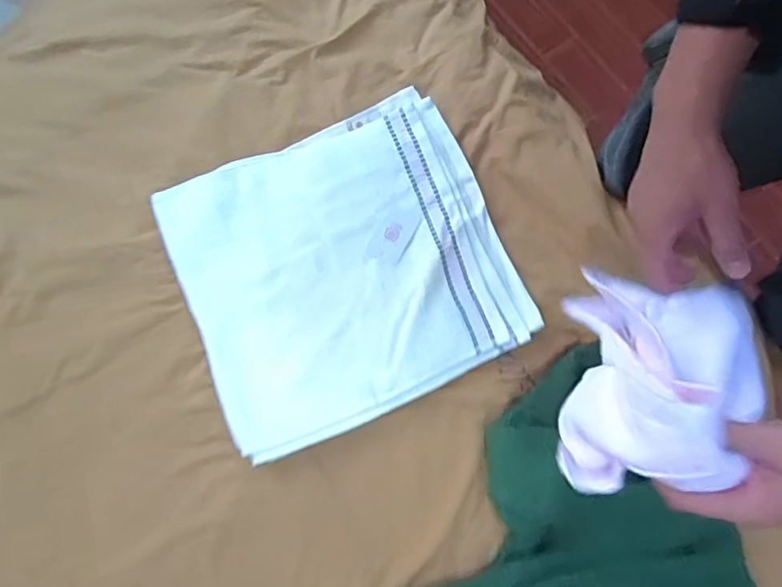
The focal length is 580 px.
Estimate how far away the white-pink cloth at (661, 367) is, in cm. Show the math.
Endpoints: (592, 267), (592, 494)
True span: about 18.3 cm
Span in the image = 494 - 267 = 227 px
Distance = focal length * true span / span in the image = 580 * 18.3 / 227 = 46.8 cm
